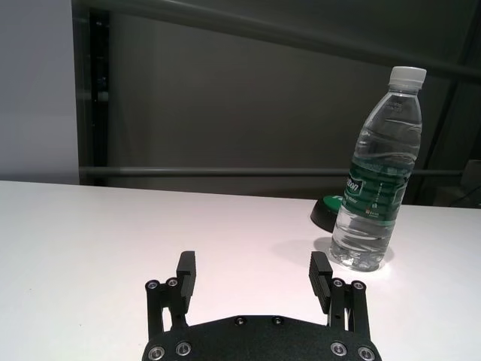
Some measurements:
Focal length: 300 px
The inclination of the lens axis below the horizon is 19°.
